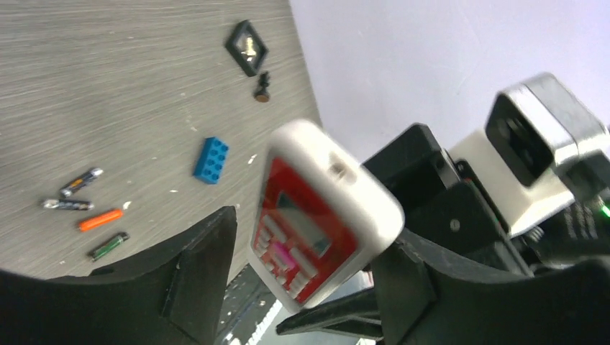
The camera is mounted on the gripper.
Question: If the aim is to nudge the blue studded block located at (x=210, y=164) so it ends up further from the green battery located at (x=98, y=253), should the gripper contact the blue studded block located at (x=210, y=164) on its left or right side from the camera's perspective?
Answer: left

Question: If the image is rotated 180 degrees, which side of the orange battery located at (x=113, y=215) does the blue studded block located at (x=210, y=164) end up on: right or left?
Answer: left

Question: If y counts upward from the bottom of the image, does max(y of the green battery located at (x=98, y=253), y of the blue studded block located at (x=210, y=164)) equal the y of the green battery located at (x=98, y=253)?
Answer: no

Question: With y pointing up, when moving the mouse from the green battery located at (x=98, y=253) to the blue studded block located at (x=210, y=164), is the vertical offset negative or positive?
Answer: positive

